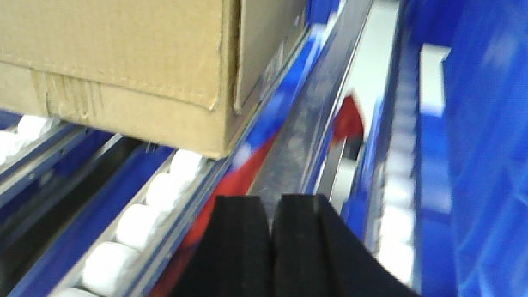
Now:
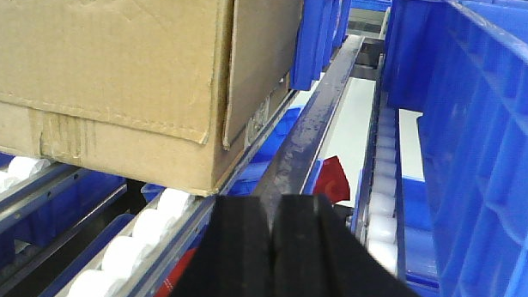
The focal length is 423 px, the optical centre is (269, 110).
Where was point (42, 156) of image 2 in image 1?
[50, 115]
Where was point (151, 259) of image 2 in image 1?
[165, 227]
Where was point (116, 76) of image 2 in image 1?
[117, 38]
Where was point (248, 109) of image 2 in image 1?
[261, 63]
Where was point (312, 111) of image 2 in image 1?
[328, 58]
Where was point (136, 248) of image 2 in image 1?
[151, 217]
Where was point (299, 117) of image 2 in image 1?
[315, 62]
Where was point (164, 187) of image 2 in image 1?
[176, 149]
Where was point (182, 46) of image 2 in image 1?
[186, 6]
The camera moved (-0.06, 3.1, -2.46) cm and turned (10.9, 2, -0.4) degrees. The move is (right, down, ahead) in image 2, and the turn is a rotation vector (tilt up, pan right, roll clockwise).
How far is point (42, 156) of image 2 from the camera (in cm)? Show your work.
Match in image 1: (50, 115)
Lens distortion: small
With the camera's turn undone = (50, 115) rotated by (-10.9, -2, 0.4) degrees = (26, 196)
Disparity in y = 196 − 156 = 40 px
Pixels from centre = 196 − 110 = 86 px
Depth = (focal length × move down − pixels from centre × move ahead) ÷ disparity = (423 × 3.1 − 86 × (-2.46)) ÷ 40 = (1311.3 − (-211.56)) ÷ 40 = 1522.86 ÷ 40 = 38.1 cm
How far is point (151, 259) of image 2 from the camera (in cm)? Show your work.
Match in image 1: (165, 227)
Lens distortion: small
With the camera's turn undone = (165, 227) rotated by (-10.9, -2, 0.4) degrees = (139, 320)
Disparity in y = 320 − 259 = 61 px
Pixels from centre = 320 − 110 = 210 px
Depth = (focal length × move down − pixels from centre × move ahead) ÷ disparity = (423 × 3.1 − 210 × (-2.46)) ÷ 61 = (1311.3 − (-516.6)) ÷ 61 = 1827.9 ÷ 61 = 30.0 cm
